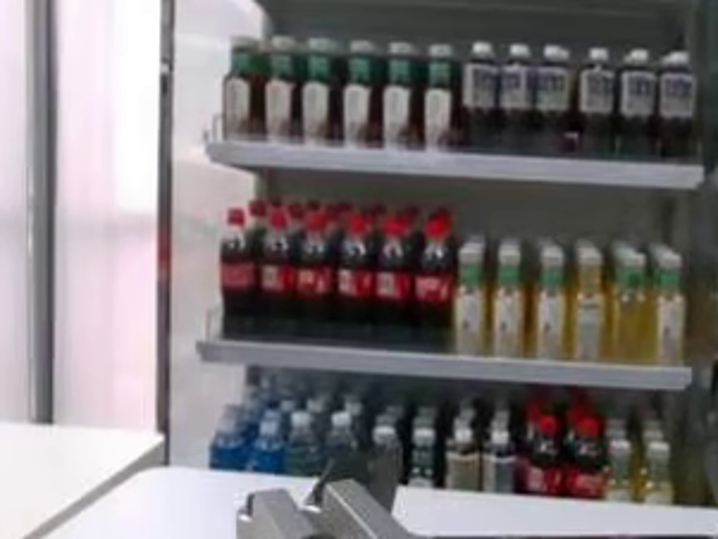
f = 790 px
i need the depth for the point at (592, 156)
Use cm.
Estimated at 139.4 centimeters.
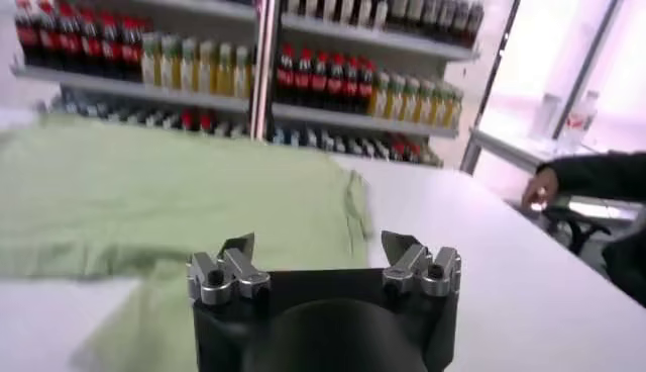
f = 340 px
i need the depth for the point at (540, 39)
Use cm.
Estimated at 209.3 centimeters.
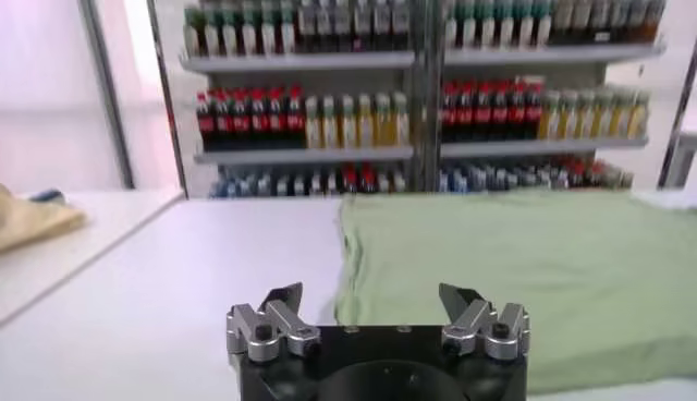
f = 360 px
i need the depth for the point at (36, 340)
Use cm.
Estimated at 33.2 centimeters.
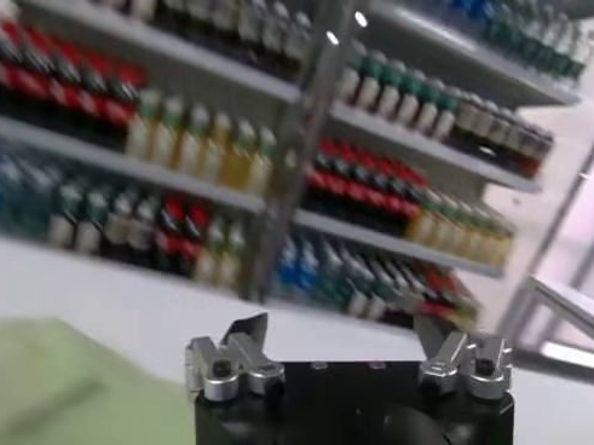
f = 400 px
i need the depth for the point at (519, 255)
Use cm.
Estimated at 165.2 centimeters.
